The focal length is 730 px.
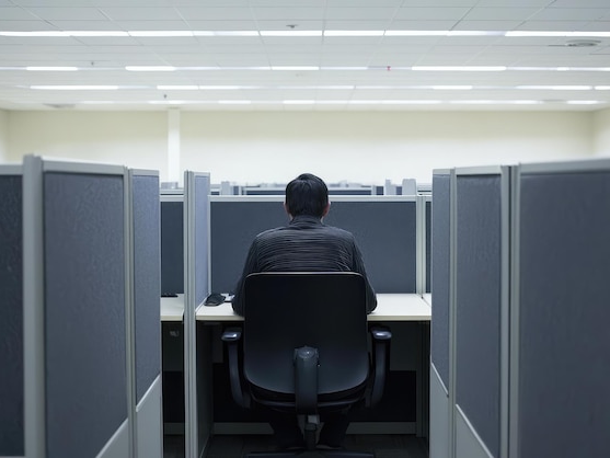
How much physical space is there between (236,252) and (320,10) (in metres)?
2.82

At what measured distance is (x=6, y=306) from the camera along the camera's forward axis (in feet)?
3.67

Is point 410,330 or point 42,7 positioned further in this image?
point 42,7

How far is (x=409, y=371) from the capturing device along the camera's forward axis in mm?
2926

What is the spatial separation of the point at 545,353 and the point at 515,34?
17.6 feet

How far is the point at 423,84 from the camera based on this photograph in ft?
28.6

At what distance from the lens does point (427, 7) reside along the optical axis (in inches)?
199

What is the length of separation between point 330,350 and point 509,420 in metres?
0.88

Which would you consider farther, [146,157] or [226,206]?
[146,157]

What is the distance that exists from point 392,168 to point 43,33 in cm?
648

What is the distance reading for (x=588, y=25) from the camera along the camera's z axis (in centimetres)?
567

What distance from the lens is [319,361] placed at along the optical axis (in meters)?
2.11

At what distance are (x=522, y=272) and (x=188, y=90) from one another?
8413mm

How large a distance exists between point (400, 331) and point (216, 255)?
2.58 ft

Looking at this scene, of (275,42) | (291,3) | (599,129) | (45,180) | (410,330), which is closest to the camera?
(45,180)

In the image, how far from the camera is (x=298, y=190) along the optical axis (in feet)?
7.93

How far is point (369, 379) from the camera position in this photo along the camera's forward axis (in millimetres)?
2297

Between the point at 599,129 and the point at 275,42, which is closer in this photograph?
the point at 275,42

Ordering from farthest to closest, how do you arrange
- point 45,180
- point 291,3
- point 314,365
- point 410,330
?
point 291,3 > point 410,330 > point 314,365 > point 45,180

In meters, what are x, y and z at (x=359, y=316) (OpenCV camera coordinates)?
(0.16, 0.25, 2.10)

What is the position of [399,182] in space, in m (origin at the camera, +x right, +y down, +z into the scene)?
(1.45, -0.72, 11.26)

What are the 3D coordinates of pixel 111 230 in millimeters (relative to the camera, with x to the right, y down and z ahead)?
(-389, 3, 1463)

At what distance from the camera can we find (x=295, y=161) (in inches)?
450
